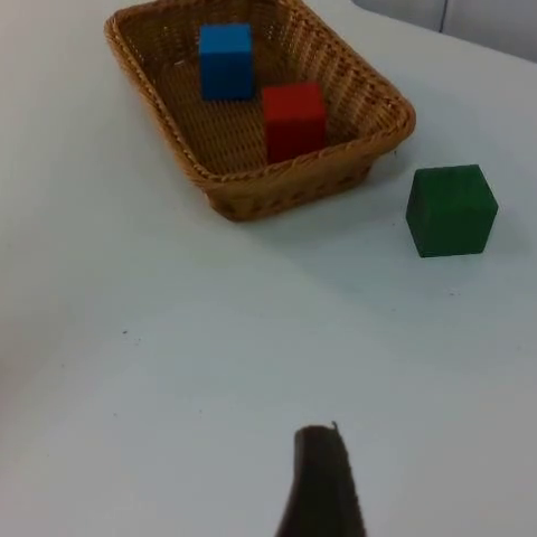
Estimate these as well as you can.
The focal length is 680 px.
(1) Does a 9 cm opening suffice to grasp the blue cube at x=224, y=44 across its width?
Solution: Yes.
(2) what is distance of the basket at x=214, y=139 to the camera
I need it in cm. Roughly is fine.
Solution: 63 cm.
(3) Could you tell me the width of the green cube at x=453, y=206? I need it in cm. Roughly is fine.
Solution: 7 cm.
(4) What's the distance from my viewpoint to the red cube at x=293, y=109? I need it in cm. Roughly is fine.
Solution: 57 cm.
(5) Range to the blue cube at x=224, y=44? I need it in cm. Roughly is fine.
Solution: 64 cm.
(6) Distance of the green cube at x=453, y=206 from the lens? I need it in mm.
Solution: 498 mm.
